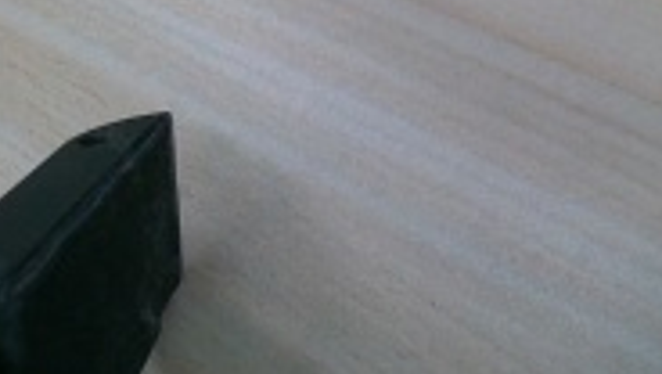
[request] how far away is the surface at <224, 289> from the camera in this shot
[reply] 10.5 centimeters
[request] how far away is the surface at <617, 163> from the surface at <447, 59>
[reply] 2.9 centimeters
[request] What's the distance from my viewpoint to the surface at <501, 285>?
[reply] 10.2 centimeters
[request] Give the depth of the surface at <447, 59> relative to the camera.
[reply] 11.6 centimeters
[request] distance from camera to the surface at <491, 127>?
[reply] 11.1 centimeters
